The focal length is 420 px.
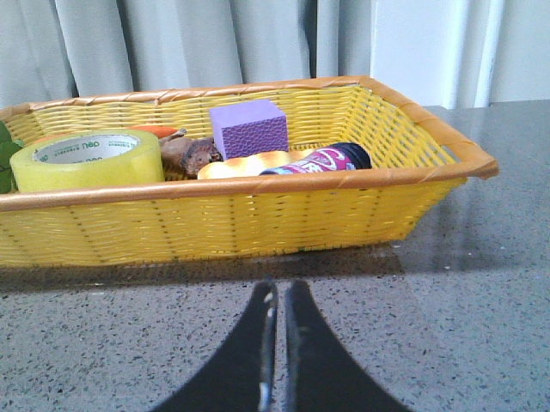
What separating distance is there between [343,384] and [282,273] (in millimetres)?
205

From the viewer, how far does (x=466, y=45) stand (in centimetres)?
60.2

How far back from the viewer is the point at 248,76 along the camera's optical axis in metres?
0.637

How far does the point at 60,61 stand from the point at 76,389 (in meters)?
0.515

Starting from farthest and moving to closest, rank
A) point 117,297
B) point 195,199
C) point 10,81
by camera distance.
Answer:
point 10,81 > point 117,297 > point 195,199

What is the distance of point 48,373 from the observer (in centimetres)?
20.6

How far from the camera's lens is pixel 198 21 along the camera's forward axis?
57.5cm

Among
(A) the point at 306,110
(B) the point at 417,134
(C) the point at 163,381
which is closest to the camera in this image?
(C) the point at 163,381

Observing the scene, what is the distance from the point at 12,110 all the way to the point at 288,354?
1.556ft

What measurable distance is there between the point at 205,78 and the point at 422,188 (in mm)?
458

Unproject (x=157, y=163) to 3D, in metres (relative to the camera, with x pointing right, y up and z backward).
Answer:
(-0.098, 0.027, -0.344)

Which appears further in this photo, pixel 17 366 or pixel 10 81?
pixel 10 81

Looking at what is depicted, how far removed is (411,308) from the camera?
23.7cm

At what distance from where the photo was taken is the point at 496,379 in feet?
0.630

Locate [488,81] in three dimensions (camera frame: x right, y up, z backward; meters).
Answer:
(0.308, 0.169, -0.622)

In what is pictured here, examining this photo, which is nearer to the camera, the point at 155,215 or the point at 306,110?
the point at 155,215

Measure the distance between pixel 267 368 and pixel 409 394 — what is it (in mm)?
141

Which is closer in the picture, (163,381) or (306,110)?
(163,381)

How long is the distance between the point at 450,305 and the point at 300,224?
3.76 inches

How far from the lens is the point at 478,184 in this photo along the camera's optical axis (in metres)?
0.384

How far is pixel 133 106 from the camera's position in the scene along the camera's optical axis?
47.1cm

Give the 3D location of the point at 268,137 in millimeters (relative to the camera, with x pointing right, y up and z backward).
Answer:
(-9, 52, -371)

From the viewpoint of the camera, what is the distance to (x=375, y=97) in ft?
1.317
